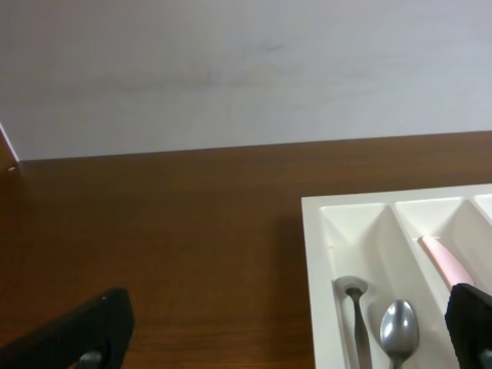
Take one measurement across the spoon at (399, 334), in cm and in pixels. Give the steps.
Real size ≈ 2.8 cm
Edge pixels: (380, 334), (417, 334)
Size in the image = 417 - 380 = 37 px
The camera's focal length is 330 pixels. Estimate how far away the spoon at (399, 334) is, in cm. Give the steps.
Depth = focal length · real size / size in the image = 330 · 2.8 / 37 = 25.0 cm
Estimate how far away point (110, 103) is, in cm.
57.8
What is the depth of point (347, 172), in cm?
50.7
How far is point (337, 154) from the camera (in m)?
0.565
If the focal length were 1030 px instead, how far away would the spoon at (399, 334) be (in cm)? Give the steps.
Depth = focal length · real size / size in the image = 1030 · 2.8 / 37 = 77.9 cm
